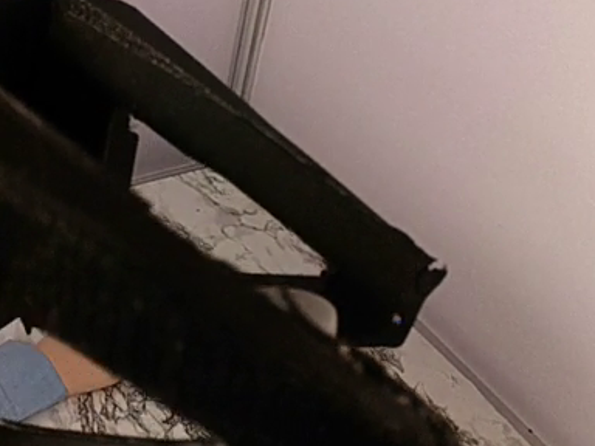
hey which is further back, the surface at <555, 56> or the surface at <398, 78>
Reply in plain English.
The surface at <398, 78> is farther.
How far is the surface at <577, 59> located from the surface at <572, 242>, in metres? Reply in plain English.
Somewhere around 0.186 meters.
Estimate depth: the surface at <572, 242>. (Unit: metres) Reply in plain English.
It's about 0.509 meters away.
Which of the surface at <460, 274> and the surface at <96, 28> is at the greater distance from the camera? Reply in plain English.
Probably the surface at <460, 274>.
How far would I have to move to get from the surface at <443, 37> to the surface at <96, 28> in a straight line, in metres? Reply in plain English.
Looks like 0.554 meters.
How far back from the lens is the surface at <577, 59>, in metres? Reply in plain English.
Somewhere near 0.460 meters.
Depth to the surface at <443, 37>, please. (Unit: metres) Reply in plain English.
0.568 meters.
